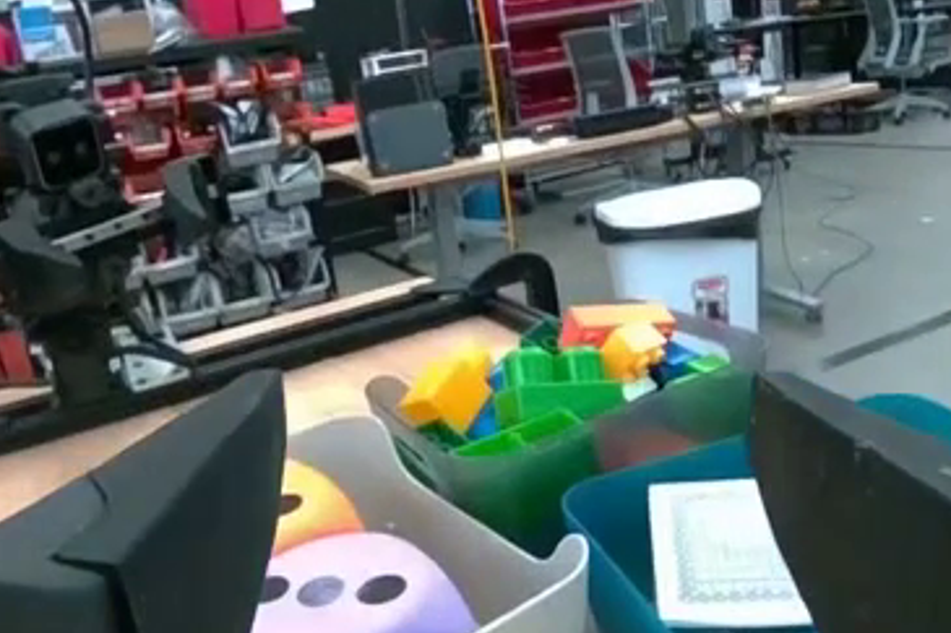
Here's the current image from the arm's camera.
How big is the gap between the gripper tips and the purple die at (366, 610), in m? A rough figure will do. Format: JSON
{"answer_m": 0.20}
